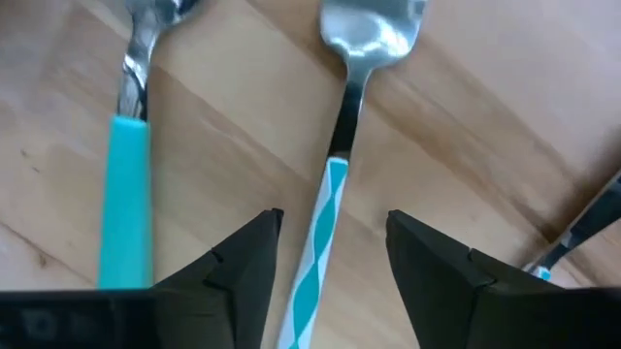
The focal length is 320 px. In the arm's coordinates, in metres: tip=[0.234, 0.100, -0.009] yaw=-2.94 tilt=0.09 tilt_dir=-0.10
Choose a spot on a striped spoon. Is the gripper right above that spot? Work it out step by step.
Striped spoon: pixel (335, 184)
Going straight down, the gripper lands at: (340, 226)
Offset right in the picture: about -0.003 m
Offset up in the picture: about 0.016 m
Picture right, in the arm's axes = (cos(yaw), sin(yaw)) = (cos(-2.94), sin(-2.94)) = (-0.980, -0.200)
Picture up, in the arm's axes = (-sin(yaw), cos(yaw)) = (0.200, -0.980)
Move = offset right * picture right + offset up * picture up = -0.003 * (-0.980, -0.200) + 0.016 * (0.200, -0.980) = (0.006, -0.015) m
New position = tip + move = (0.234, 0.100) + (0.006, -0.015) = (0.240, 0.085) m
Length of the move = sqrt(0.006^2 + (-0.015)^2) = 0.016 m
Lined up (within 0.02 m)? 0.016 < 0.02, so yes
